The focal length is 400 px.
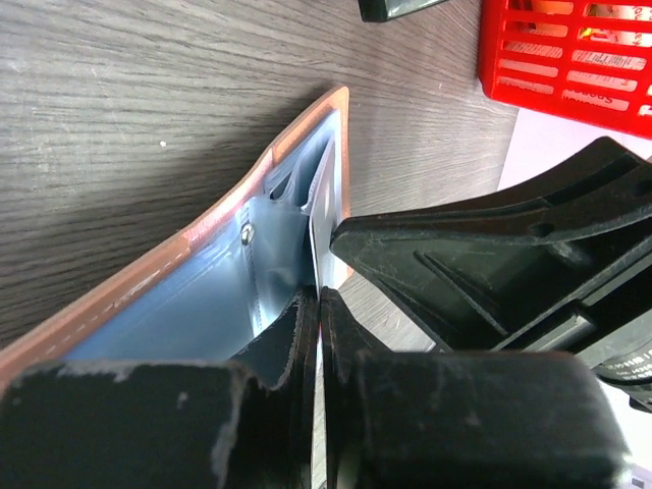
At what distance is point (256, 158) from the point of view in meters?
0.14

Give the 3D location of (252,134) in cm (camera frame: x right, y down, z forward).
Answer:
(-2.5, -3.7, 13.2)

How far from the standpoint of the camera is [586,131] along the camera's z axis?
0.56 metres

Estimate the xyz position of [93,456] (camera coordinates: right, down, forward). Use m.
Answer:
(-0.017, 0.016, 0.029)

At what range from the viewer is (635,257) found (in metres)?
0.13

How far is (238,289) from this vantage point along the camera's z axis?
0.14 meters

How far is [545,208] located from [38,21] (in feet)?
0.55

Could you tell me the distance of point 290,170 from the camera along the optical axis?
0.480 ft

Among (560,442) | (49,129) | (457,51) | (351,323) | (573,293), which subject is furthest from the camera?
(457,51)

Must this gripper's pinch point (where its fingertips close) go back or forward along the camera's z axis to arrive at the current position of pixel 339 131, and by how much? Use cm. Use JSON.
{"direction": "forward", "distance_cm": 2.0}

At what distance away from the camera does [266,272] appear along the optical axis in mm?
150

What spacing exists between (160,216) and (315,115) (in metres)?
0.07

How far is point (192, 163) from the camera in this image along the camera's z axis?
115 millimetres

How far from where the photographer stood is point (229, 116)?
4.80 inches

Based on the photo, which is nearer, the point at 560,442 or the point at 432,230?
the point at 560,442

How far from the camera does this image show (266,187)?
0.457 feet

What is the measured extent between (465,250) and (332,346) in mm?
85

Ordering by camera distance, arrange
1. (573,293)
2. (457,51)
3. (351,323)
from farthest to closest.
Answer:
(457,51) > (573,293) > (351,323)

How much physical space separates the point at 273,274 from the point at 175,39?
0.275ft

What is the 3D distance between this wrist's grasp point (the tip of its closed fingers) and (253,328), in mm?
29

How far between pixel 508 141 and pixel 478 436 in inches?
24.32

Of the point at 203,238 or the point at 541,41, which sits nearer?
the point at 203,238

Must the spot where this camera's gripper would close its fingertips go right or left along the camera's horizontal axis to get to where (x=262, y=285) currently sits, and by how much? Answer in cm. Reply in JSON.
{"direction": "left", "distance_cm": 2.1}

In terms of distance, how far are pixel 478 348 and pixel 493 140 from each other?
0.37m

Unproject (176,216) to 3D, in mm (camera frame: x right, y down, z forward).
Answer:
(-44, -9, 116)

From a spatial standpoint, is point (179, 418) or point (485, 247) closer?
point (179, 418)

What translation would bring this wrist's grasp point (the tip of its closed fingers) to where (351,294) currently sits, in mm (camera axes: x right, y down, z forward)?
(19, 11, 95)
